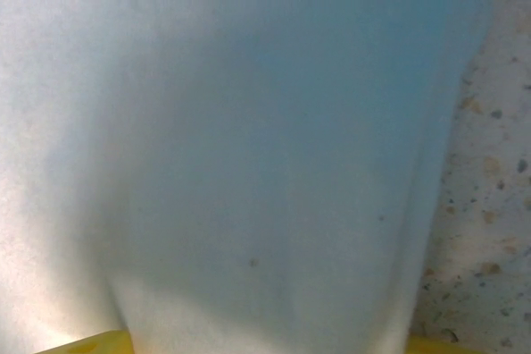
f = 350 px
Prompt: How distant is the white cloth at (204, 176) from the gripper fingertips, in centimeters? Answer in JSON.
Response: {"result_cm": 4.7}

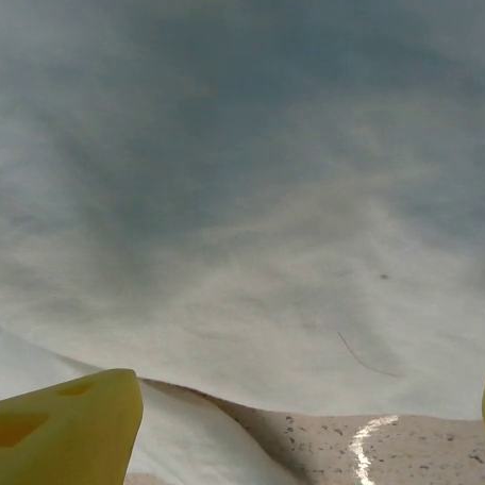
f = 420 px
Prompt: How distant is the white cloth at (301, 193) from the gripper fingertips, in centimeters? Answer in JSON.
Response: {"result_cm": 5.7}

